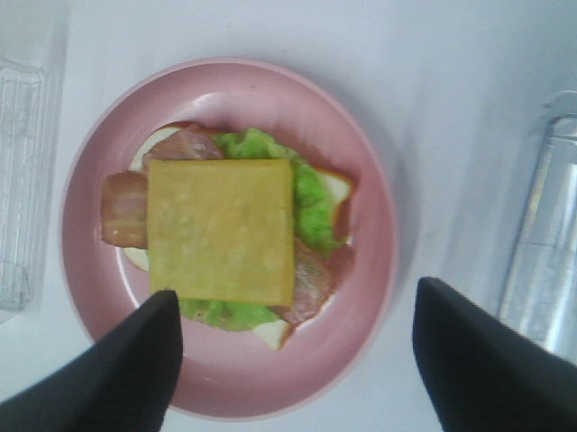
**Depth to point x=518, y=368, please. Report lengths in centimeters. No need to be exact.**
roughly 8 cm

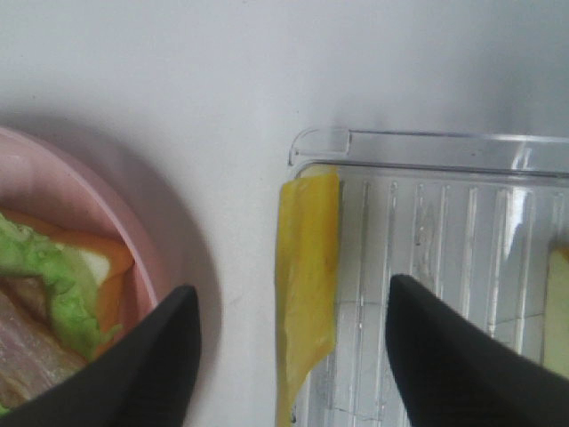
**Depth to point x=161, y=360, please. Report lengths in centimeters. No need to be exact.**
roughly 9 cm

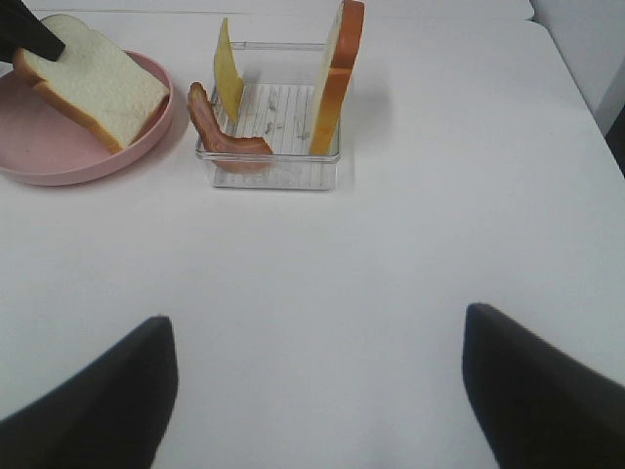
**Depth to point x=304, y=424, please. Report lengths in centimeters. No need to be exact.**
roughly 33 cm

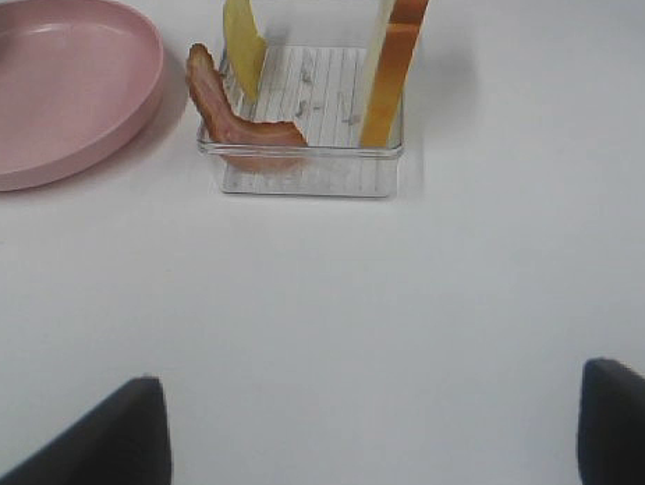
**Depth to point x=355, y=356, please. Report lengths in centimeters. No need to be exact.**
roughly 39 cm

